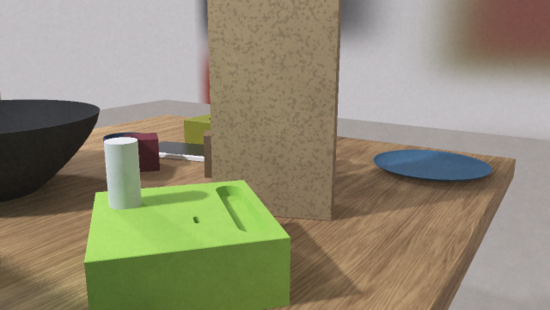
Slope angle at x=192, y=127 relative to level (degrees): 90
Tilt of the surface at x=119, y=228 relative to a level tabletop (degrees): 0
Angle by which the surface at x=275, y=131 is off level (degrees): 90
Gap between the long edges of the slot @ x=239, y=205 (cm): 2.0
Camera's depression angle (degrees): 14
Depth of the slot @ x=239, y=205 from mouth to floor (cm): 0.9
